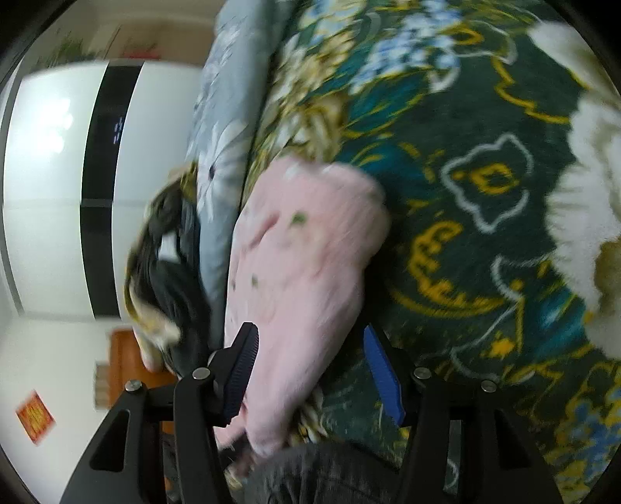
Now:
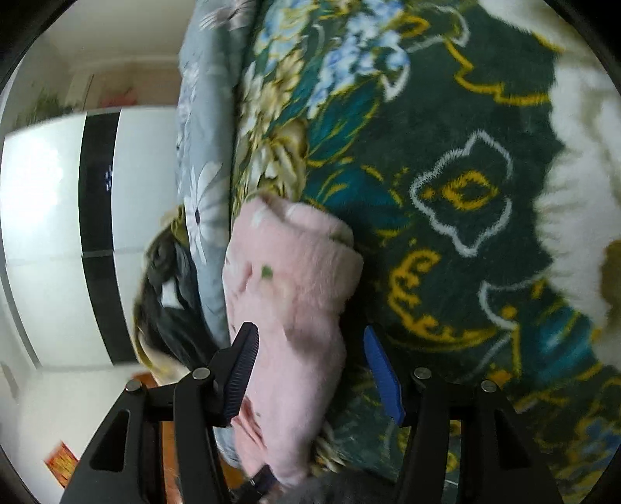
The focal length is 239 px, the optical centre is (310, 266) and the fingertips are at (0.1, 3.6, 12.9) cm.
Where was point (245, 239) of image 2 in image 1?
[272, 190]
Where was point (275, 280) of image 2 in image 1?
[308, 225]
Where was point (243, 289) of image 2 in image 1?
[257, 242]
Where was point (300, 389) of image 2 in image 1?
[309, 342]
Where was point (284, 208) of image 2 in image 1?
[318, 167]
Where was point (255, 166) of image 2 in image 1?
[283, 131]
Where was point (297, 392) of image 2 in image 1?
[304, 345]
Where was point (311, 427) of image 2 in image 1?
[305, 389]
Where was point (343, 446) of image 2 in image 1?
[332, 414]
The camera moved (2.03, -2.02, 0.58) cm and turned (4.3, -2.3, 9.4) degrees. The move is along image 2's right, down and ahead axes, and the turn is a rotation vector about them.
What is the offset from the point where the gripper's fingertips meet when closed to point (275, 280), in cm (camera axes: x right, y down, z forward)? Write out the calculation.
Match in image 1: (308, 225)
Lens distortion: small
With the camera's turn undone = (308, 225) rotated by (-4.3, 2.3, -9.4) degrees = (312, 243)
Shift in x = 312 - 275 = 37 px
Pixels from centre = 312 - 310 = 2 px
Depth = (focal length × move right - pixels from centre × move ahead) / shift = (239 × 2.03 - 2 × 0.58) / 37 = (485.17 - 1.16) / 37 = 484.01 / 37 = 13.1 cm
Right of the camera = (x - centre x) × depth / focal length = (275 - 310) × 13.1 / 239 = -1.9 cm
Down from the camera = (y - centre y) × depth / focal length = (280 - 266) × 13.1 / 239 = 0.8 cm
Offset = (right, down, depth) - fingertips = (-1.9, 0.8, 13.1) - (0.1, 3.6, 12.9) = (-2.0, -2.8, 0.2) cm
Between the fingers? no
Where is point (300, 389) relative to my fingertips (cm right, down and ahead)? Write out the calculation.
Match in image 1: (309, 342)
Lens distortion: small
With the camera's turn undone = (309, 342) rotated by (-4.3, 2.3, -9.4) degrees = (333, 361)
Shift in x = 333 - 300 = 33 px
Pixels from centre = 333 - 310 = 23 px
Depth = (focal length × move right - pixels from centre × move ahead) / shift = (239 × 2.03 - 23 × 0.58) / 33 = (485.17 - 13.34) / 33 = 471.83 / 33 = 14.3 cm
Right of the camera ≈ -0.6 cm
Down from the camera ≈ 8.1 cm
Offset = (right, down, depth) - fingertips = (-0.6, 8.1, 14.3) - (0.1, 3.6, 12.9) = (-0.7, 4.5, 1.4) cm
Between the fingers? no
